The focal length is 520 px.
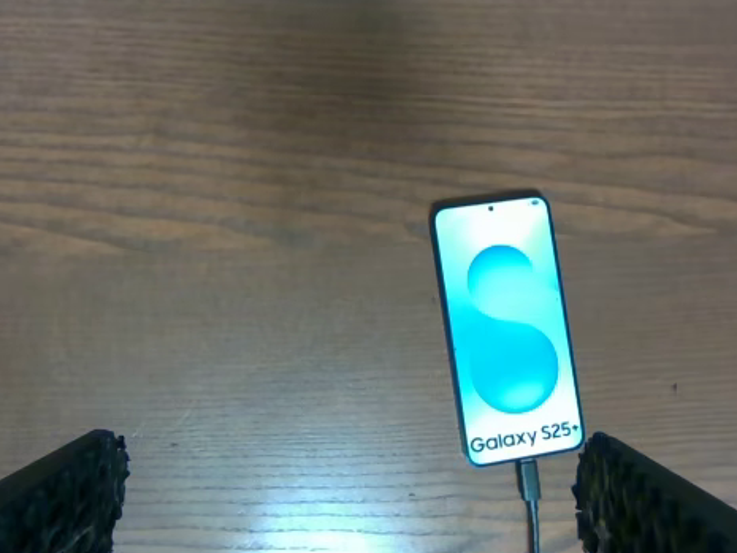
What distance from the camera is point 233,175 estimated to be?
305mm

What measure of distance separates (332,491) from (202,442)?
81 millimetres

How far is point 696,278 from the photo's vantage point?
341mm

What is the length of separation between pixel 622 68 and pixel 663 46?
1.38 inches

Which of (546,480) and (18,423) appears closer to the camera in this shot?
(18,423)

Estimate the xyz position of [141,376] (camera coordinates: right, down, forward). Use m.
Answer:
(-0.130, 0.057, 0.291)

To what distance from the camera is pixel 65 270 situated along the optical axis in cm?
28.9

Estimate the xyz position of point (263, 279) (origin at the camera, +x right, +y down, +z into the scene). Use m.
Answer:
(-0.062, 0.002, 0.304)

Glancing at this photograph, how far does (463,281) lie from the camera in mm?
311

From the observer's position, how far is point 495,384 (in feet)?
1.016

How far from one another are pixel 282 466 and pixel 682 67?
0.367m

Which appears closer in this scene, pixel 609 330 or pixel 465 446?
pixel 465 446

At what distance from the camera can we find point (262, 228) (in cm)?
30.5

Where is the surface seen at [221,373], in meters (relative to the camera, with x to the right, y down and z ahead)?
(-0.086, 0.056, 0.297)

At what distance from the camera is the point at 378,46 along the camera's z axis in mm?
322

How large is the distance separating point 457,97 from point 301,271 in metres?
0.147

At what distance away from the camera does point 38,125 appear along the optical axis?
0.292 m

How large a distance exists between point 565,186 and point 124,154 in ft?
0.891

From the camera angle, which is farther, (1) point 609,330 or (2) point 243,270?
(1) point 609,330

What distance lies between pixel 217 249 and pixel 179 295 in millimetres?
34

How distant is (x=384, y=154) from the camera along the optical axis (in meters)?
0.318
